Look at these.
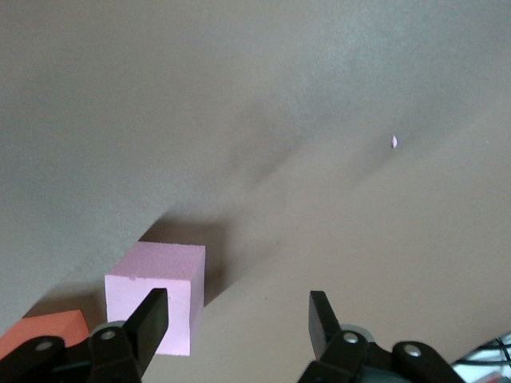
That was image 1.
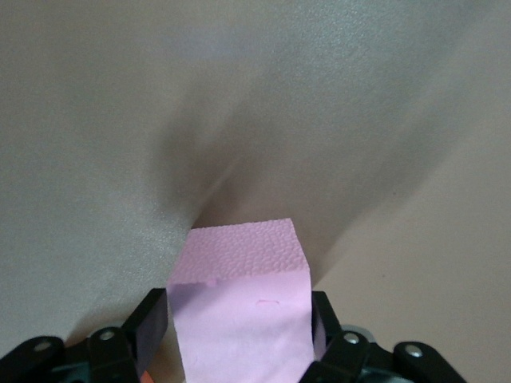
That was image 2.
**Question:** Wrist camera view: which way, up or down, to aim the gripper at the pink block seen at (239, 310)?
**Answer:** Up

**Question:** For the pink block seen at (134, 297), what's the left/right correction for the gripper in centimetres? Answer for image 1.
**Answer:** Left: 7.6 cm

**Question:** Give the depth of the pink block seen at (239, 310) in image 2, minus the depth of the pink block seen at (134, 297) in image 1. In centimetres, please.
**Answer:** -8.2 cm

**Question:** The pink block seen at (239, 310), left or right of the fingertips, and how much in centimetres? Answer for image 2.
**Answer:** Right: 0.3 cm

